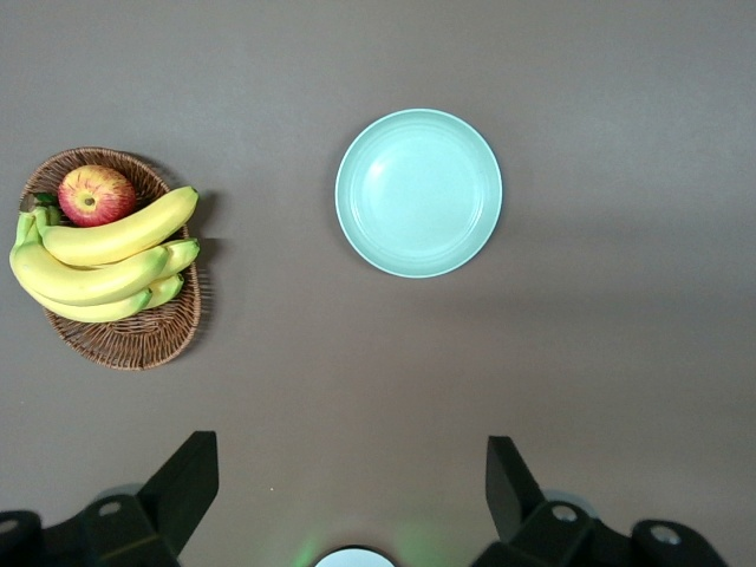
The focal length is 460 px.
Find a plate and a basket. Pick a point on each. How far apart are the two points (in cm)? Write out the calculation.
Plate: at (418, 180), depth ≈ 55.8 cm
Basket: at (143, 341), depth ≈ 60.6 cm
Offset in the image plane ≈ 41.5 cm
Depth offset = 60.6 - 55.8 = 4.8 cm
Distance = √(offset in the image plane² + depth offset²) = √(41.5² + 4.8²) = 41.8 cm
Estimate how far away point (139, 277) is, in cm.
50.0
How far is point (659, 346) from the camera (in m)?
0.611
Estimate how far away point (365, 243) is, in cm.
56.9
